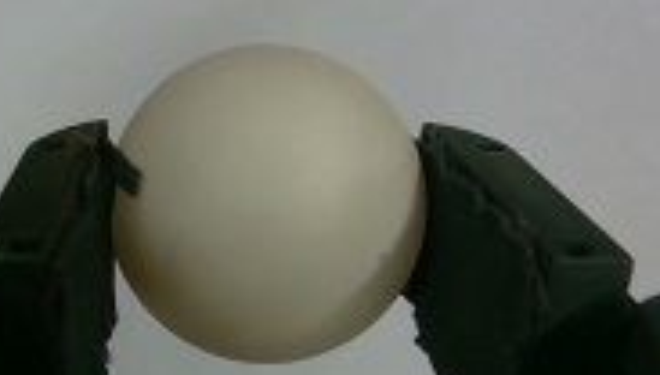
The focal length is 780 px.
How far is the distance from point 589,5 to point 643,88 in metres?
0.039

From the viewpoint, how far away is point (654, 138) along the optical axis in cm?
30.9

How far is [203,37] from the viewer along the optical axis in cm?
30.1

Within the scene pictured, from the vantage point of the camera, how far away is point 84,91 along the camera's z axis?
0.288 meters

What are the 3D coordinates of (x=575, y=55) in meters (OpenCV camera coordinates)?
(0.091, -0.050, 0.317)

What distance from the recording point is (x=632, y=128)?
0.309 m

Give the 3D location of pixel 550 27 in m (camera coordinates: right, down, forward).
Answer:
(0.083, -0.062, 0.320)

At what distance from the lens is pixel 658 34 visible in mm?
325

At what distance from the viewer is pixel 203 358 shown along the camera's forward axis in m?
0.260

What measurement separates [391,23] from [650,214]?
11.5cm

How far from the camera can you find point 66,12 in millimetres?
298

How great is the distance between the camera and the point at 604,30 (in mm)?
322
